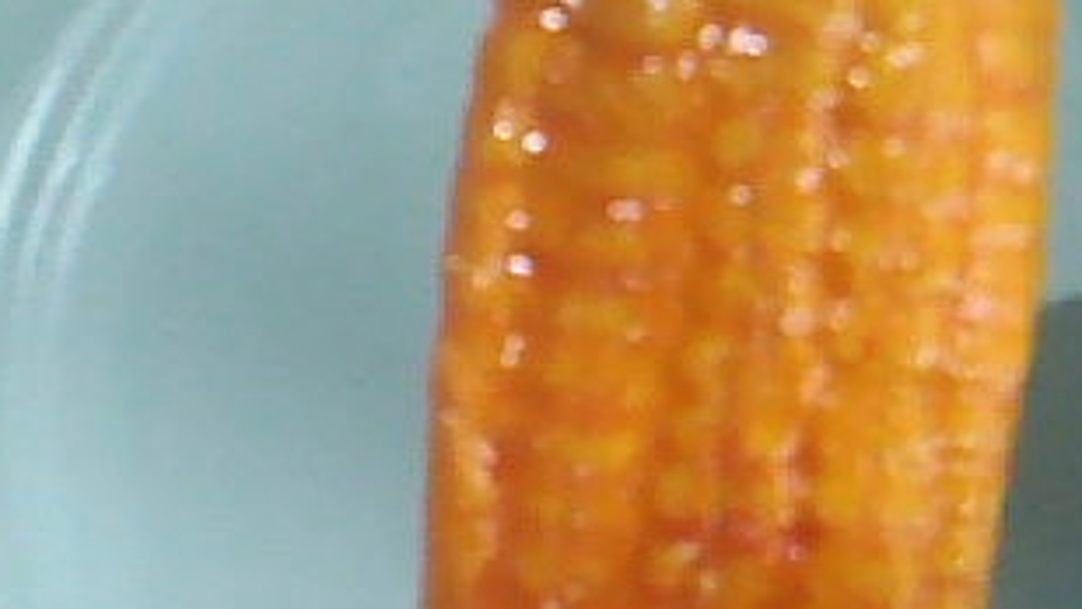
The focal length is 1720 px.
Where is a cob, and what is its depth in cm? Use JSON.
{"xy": [740, 274], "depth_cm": 9.9}
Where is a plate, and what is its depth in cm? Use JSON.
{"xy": [148, 176], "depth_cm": 22.5}
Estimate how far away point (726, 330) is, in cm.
9.9
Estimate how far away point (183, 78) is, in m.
0.222
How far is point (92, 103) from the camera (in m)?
0.223
